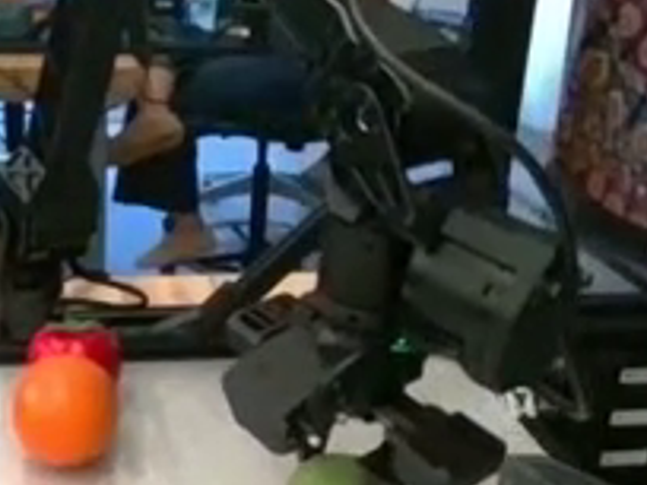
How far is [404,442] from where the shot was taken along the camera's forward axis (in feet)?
1.828

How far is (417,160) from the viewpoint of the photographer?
0.513 meters

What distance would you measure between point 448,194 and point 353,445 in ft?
0.868

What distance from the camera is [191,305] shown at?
0.906 meters

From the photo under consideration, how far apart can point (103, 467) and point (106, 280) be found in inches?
10.98

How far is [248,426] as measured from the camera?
0.554 meters

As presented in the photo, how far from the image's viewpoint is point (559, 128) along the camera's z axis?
408.0 cm

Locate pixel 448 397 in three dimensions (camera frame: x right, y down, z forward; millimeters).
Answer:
(94, 123, 827)

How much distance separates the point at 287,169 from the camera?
11.867 ft

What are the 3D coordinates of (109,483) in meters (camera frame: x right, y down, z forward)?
(-0.142, 0.160, 0.659)

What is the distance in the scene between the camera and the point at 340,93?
522 mm

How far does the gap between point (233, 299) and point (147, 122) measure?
1634 mm

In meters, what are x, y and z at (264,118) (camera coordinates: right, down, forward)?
(-0.159, -0.307, 2.635)

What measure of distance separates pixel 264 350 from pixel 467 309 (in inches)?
4.92

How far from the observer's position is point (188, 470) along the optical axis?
0.683m

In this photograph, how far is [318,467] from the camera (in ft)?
2.094
